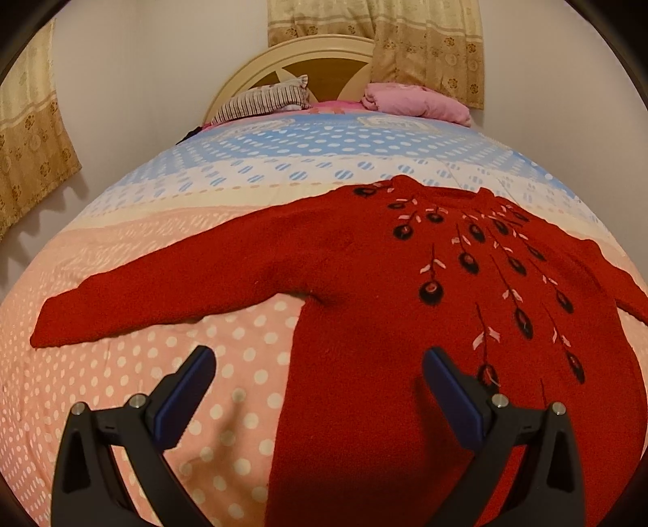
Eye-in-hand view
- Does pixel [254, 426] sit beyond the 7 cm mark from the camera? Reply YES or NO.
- YES.
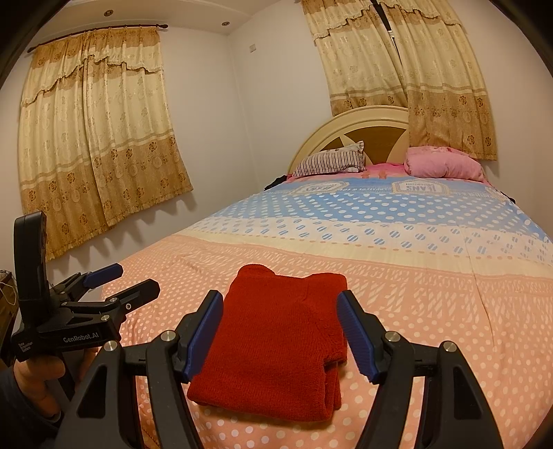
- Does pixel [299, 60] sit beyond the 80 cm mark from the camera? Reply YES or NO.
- YES.
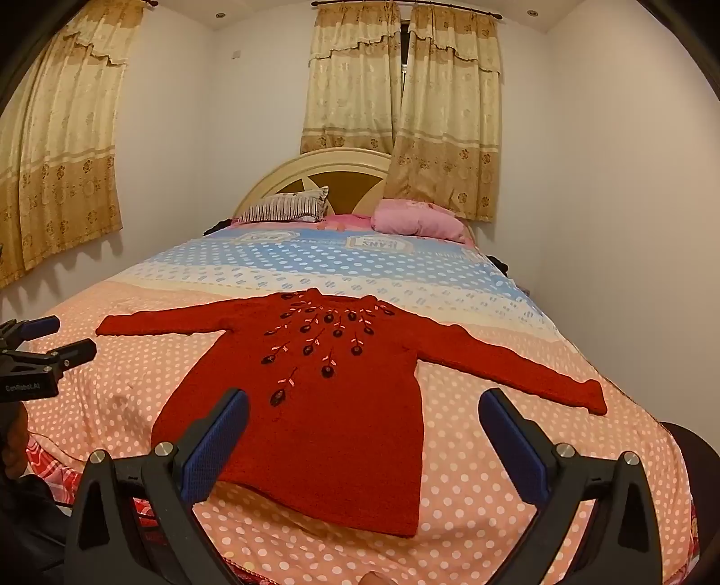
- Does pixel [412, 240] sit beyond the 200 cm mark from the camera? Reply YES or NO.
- NO.
